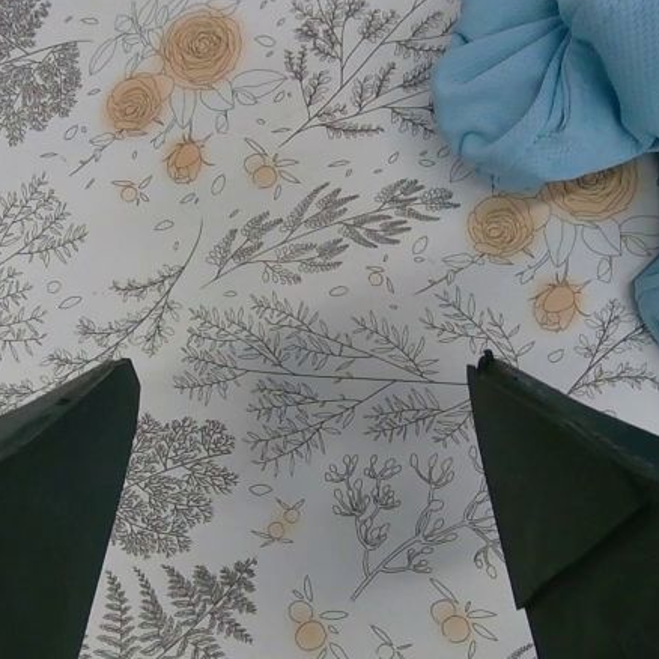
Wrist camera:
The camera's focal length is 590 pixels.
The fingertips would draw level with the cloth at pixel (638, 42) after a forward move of 7.8cm.
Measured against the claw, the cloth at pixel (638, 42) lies right.
